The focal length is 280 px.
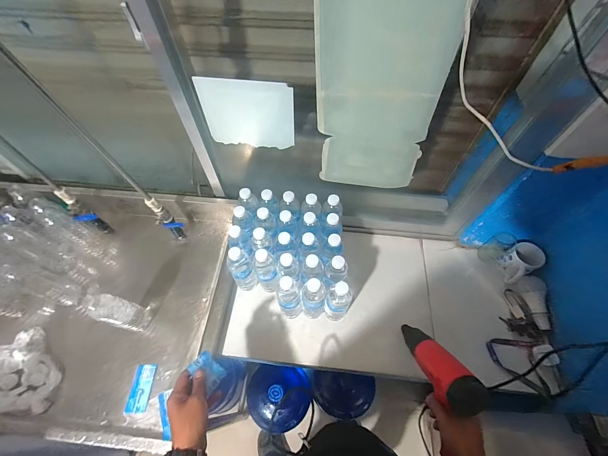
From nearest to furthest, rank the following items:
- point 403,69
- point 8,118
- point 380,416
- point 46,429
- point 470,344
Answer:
point 403,69 < point 46,429 < point 470,344 < point 8,118 < point 380,416

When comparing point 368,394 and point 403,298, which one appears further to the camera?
point 368,394

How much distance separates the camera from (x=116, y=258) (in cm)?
91.6

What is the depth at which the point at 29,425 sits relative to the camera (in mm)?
657

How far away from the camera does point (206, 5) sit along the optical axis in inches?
26.89

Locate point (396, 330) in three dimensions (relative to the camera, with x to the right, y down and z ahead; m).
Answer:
(0.259, 0.289, 0.781)

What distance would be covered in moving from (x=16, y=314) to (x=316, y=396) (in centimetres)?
104.2

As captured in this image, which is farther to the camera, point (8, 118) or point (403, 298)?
point (8, 118)

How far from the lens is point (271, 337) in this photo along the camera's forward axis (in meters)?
0.78

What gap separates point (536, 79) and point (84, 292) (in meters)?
1.32

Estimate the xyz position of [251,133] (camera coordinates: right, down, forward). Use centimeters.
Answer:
(-12.7, -23.2, 67.9)

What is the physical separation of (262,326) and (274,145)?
1.648ft

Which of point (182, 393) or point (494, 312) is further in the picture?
point (494, 312)

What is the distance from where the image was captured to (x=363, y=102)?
1.852ft

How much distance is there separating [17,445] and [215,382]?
0.92 meters

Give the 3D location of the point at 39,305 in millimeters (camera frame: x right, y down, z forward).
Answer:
(-761, 223, 801)

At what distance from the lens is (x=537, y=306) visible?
0.82m

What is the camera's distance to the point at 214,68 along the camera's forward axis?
0.81 metres

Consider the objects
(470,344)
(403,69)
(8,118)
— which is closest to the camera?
(403,69)

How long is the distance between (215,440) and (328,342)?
1056 millimetres

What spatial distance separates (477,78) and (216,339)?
1106 mm

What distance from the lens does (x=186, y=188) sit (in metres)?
0.93

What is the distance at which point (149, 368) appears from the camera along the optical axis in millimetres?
713
